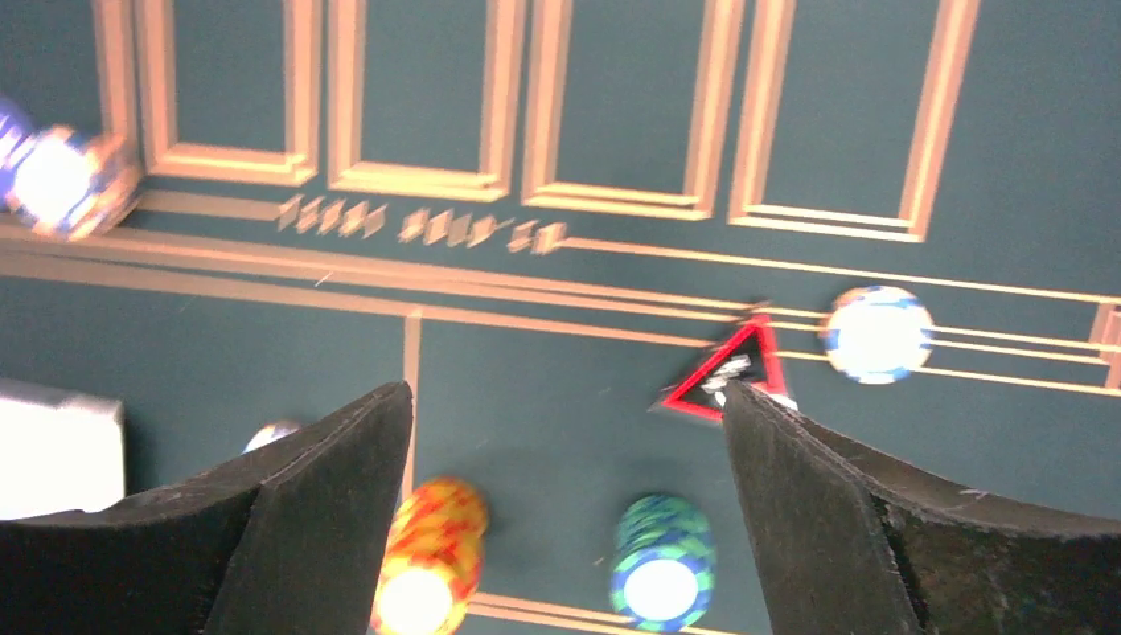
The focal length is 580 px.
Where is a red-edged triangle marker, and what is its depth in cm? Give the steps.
Pixel: (740, 360)
Edges: (662, 395), (778, 360)
Size in pixels = sqrt((778 - 662)^2 + (395 - 360)^2) = 121 px
True size ≈ 5.4 cm
Depth = focal length * true size / size in pixels = 580 * 5.4 / 121 = 25.9 cm
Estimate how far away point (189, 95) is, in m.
0.27
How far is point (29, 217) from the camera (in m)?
0.29
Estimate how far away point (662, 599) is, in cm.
23.2
